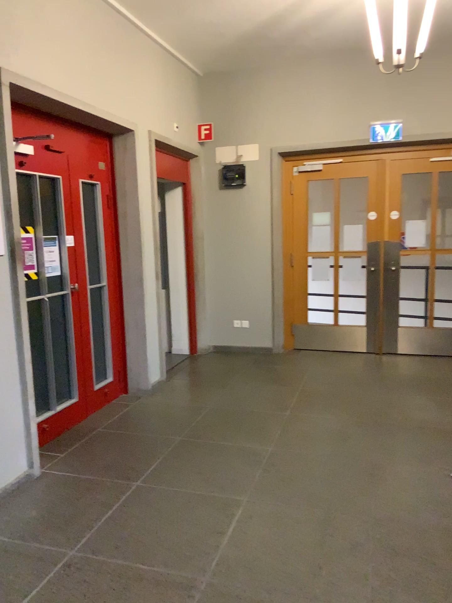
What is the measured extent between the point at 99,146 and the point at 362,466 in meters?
3.23

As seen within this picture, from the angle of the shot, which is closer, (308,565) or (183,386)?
(308,565)

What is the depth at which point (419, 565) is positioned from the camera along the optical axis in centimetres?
223

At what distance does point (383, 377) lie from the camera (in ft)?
16.3

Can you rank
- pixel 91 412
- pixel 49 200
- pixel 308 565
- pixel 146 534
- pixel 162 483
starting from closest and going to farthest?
pixel 308 565 → pixel 146 534 → pixel 162 483 → pixel 49 200 → pixel 91 412

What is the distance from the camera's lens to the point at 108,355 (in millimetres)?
4648

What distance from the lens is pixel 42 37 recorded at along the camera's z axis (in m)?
3.16

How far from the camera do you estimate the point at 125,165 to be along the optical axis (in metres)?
4.39

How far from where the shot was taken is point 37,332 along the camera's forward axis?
331cm

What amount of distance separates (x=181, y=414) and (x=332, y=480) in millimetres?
1535

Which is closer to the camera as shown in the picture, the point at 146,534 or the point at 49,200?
the point at 146,534

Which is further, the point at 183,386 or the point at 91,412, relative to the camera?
the point at 183,386

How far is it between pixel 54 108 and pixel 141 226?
1.36 meters

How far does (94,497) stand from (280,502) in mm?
1070

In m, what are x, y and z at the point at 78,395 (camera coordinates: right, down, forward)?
(-1.17, 0.80, 3.96)

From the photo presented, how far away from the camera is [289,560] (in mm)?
2291

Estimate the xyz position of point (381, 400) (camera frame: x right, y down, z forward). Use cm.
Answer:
(135, 91, 431)

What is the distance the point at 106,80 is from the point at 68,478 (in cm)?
294

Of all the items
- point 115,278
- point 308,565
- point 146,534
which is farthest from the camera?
point 115,278

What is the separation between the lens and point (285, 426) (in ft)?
12.6

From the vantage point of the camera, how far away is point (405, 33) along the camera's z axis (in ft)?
10.7

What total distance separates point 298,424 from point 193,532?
1545 millimetres

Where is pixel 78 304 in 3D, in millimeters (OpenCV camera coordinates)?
(-1172, 71, 3967)
